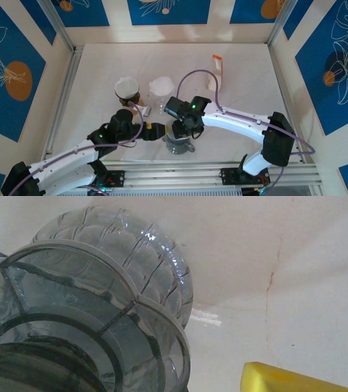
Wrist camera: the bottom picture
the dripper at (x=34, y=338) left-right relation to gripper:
left
